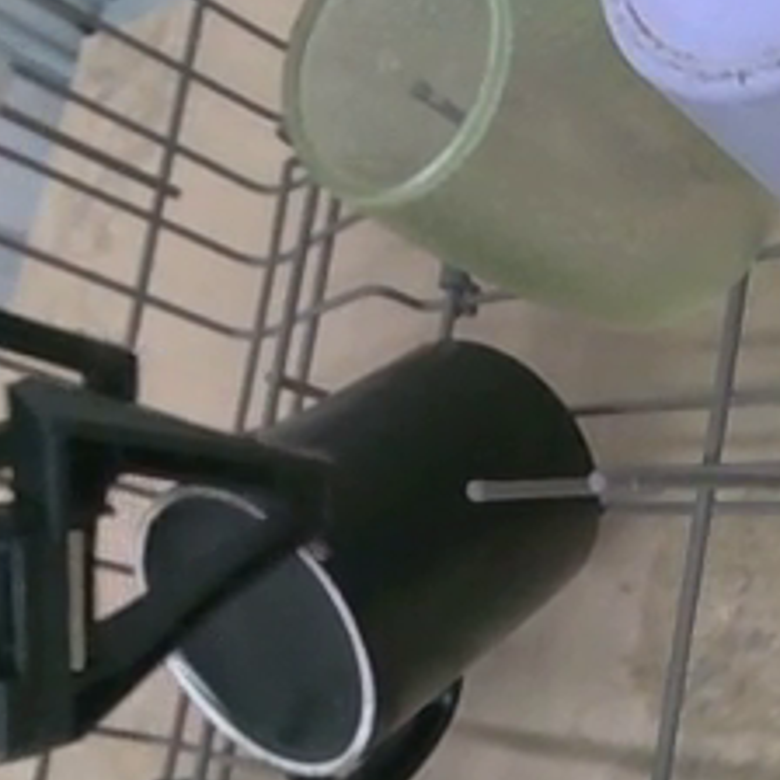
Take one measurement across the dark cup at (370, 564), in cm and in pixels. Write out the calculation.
Real size ≈ 12.2 cm
Opposite edges: (231, 734), (530, 371)
Apparent size = sqrt((530 - 231)^2 + (734 - 371)^2) = 470 px
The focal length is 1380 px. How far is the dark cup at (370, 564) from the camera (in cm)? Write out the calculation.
Distance = focal length * real size / apparent size = 1380 * 12.2 / 470 = 35.8 cm
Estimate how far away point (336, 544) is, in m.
0.309
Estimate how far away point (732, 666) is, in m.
0.371
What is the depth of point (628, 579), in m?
0.405
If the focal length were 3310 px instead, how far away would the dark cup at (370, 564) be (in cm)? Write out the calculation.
Distance = focal length * real size / apparent size = 3310 * 12.2 / 470 = 85.9 cm
